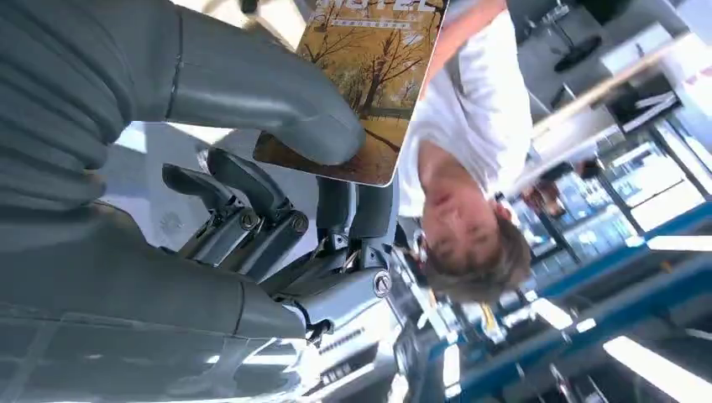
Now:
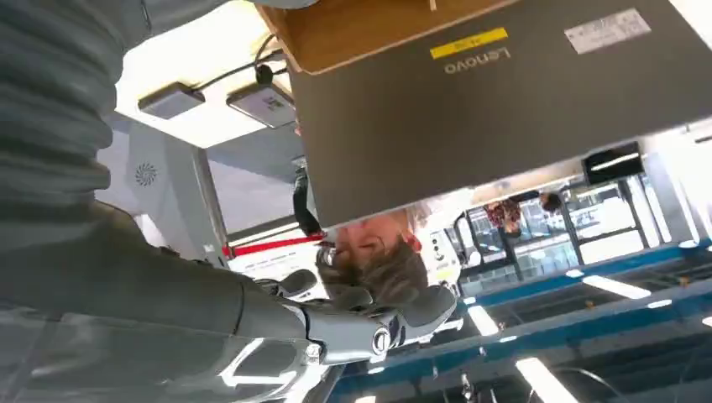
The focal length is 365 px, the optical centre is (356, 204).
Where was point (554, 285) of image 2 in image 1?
[617, 258]
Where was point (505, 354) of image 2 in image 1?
[588, 340]
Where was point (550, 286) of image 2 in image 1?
[613, 261]
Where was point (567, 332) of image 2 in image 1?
[650, 301]
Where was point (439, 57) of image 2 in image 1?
out of view
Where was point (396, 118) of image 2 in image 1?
out of view
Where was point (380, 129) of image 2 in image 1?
out of view
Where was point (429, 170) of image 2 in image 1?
out of view
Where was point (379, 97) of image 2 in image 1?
out of view
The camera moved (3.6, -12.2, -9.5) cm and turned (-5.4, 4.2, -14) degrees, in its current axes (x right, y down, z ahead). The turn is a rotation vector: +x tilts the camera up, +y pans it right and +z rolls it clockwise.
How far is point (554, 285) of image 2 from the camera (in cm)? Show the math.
Match in image 1: (617, 258)
Lens distortion: small
Without the rotation = (617, 258) rotated by (5.4, -4.2, 14) degrees = (560, 276)
Shift in y = 276 − 285 = -9 px, too small to triangulate
Depth by eye ≈ 484.8 cm
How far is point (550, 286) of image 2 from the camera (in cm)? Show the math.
Match in image 1: (613, 261)
Lens distortion: small
Without the rotation = (613, 261) rotated by (5.4, -4.2, 14) degrees = (555, 278)
Shift in y = 278 − 286 = -8 px, too small to triangulate
Depth by eye ≈ 485.4 cm
